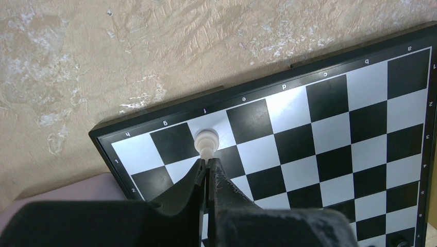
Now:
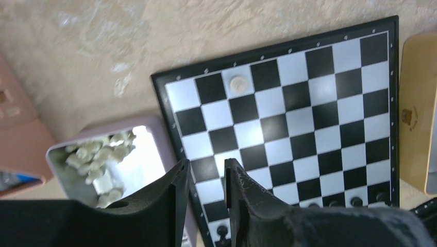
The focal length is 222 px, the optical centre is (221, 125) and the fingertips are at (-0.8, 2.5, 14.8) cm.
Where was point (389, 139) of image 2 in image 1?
[418, 183]
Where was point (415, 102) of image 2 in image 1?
out of view
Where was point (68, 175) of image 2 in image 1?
out of view
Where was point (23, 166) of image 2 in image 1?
out of view
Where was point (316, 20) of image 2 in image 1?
[323, 33]
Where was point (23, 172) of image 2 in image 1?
out of view
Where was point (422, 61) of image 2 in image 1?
out of view
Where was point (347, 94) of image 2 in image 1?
[365, 136]
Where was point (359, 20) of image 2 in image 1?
[386, 28]
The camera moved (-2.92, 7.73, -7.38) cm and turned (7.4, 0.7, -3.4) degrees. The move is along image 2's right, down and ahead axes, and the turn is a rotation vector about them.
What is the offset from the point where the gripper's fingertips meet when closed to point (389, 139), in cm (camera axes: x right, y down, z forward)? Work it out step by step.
In image 1: (418, 183)
Lens distortion: small
Without the rotation = (418, 183) rotated by (-7.4, -0.7, 3.4) degrees = (418, 226)
Parallax in y = 226 - 139 = 87 px
Pixels from centre = 226 - 125 = 101 px
Depth = (focal length * move down - pixels from centre * move ahead) / parallax = (222 * 7.73 - 101 * (-7.38)) / 87 = (1716.06 - (-745.38)) / 87 = 2461.44 / 87 = 28.3 cm
Right of the camera: about 21.6 cm
Down from the camera: about 1.8 cm
Offset = (right, down, depth) - fingertips = (21.6, 1.8, 28.3) - (-0.8, 2.5, 14.8) = (22.4, -0.7, 13.5) cm
Would closing now pinch that exact spot? no
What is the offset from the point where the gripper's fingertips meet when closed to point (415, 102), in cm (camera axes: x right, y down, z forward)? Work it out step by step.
In image 1: out of view, so can't triangulate
Depth by eye: about 25.5 cm
Right of the camera: about 22.6 cm
Down from the camera: about -2.7 cm
Offset = (right, down, depth) - fingertips = (22.6, -2.7, 25.5) - (-0.8, 2.5, 14.8) = (23.4, -5.2, 10.7) cm
Would closing now pinch that exact spot? no
